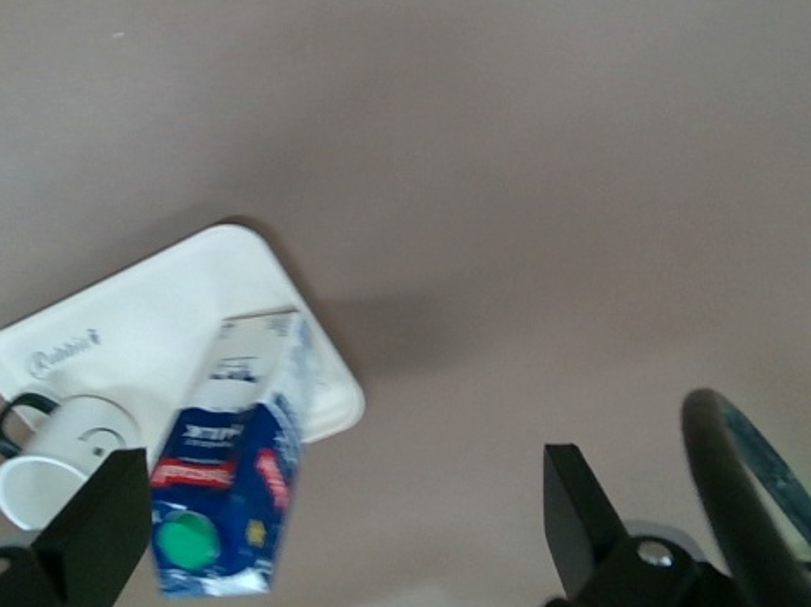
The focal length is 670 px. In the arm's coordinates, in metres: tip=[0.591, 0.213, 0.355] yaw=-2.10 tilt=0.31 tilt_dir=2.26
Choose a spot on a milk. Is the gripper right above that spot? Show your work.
Milk: pixel (228, 488)
Where the gripper would land: (422, 103)
Offset right in the image ≈ -0.104 m
Offset up in the image ≈ -0.189 m
Image right, in the arm's axes = (cos(yaw), sin(yaw)) = (cos(-2.10), sin(-2.10)) = (-0.505, -0.863)
Image up, in the arm's axes = (-sin(yaw), cos(yaw)) = (0.863, -0.505)
Move = offset right × image right + offset up × image up = -0.104 × (-0.505, -0.863) + (-0.189) × (0.863, -0.505) = (-0.111, 0.185) m
Target = tip + move = (0.591, 0.213) + (-0.111, 0.185) = (0.480, 0.398) m
Length of the move = √((-0.111)² + 0.185²) = 0.216 m
Lined up (within 0.02 m)? 0.216 ≥ 0.02, so no
